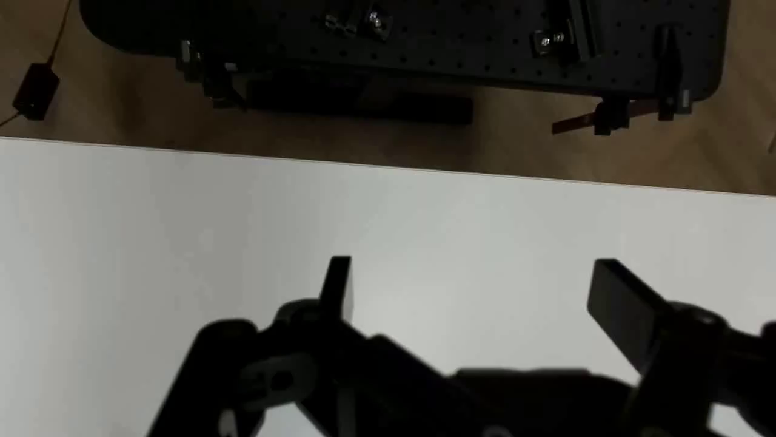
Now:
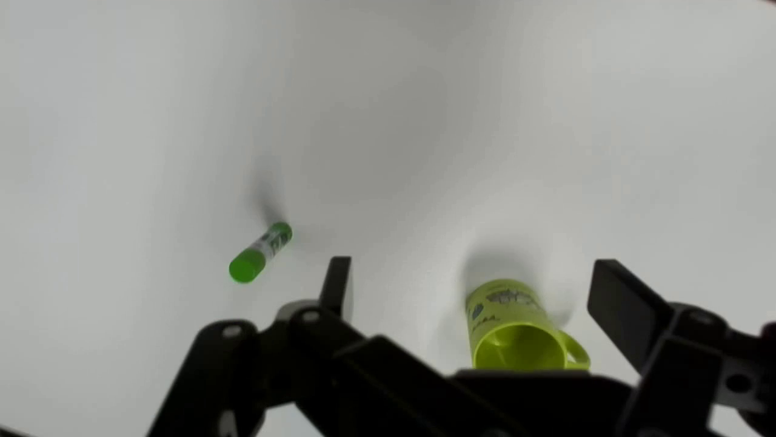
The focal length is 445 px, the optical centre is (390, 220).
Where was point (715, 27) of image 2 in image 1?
[458, 203]
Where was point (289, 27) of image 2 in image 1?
[110, 305]
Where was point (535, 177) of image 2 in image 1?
hidden
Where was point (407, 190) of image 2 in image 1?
hidden
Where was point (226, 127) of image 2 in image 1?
[70, 411]
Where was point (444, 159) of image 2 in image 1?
hidden
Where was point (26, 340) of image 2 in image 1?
out of view
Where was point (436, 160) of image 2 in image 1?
hidden
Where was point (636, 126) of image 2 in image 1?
[435, 286]
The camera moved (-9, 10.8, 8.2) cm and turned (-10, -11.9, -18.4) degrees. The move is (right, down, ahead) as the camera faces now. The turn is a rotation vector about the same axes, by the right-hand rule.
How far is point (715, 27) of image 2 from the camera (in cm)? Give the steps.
Same point in image 1: (458, 203)
Lens distortion: small
With the camera's turn undone = (458, 203) rotated by (10, 11.9, 18.4) degrees = (573, 162)
Parallax in x = 573 − 715 = -142 px
Pixels from centre = 573 − 390 = 183 px
Depth = (focal length × move right − pixels from centre × move ahead) ÷ parallax = (445 × (-9) − 183 × 8.2) ÷ (-142) = (-4005 − 1500.6) ÷ (-142) = -5505.6 ÷ (-142) = 38.8 cm
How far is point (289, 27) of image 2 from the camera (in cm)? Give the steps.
Same point in image 1: (110, 305)
Lens distortion: small
With the camera's turn undone = (110, 305) rotated by (10, 11.9, 18.4) degrees = (226, 154)
Parallax in y = 154 − 27 = 127 px
Pixels from centre = 154 − 220 = -66 px
Depth = (focal length × move down − pixels from centre × move ahead) ÷ parallax = (445 × 10.8 − (-66) × 8.2) ÷ 127 = (4806 − (-541.2)) ÷ 127 = 5347.2 ÷ 127 = 42.1 cm
